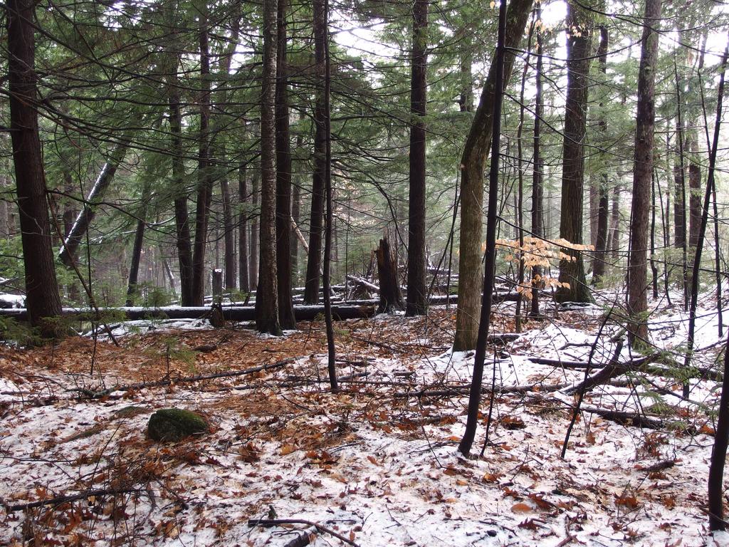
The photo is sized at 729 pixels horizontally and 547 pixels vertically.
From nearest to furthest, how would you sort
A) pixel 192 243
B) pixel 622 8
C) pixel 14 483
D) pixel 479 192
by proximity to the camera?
pixel 14 483
pixel 479 192
pixel 622 8
pixel 192 243

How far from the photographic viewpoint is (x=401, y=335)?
9203 millimetres

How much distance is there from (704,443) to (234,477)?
4.01 metres

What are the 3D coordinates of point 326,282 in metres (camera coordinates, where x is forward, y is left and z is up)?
(5.30, 0.46, -0.11)

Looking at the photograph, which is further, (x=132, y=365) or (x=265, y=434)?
(x=132, y=365)

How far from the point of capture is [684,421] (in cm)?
400

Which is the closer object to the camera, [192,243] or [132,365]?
[132,365]

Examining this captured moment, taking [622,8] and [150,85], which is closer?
[150,85]

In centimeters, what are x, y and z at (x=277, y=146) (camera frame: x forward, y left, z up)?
(1017, 200, 291)

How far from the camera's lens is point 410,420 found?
4.62 meters

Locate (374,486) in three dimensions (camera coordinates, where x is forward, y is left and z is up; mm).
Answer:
(3451, -75, -1657)

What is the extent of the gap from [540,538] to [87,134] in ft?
16.4

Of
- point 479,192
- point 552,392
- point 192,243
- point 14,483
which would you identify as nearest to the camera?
point 14,483

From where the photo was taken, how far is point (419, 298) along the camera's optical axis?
442 inches

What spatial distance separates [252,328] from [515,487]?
828cm

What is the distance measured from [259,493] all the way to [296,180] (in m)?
12.5

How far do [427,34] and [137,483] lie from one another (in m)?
8.89

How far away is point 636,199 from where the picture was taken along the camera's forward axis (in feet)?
24.7

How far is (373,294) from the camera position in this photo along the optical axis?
15266 millimetres

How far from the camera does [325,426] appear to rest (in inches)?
179

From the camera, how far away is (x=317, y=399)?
545 cm

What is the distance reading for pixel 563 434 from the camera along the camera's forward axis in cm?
430

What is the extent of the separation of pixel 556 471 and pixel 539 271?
839cm
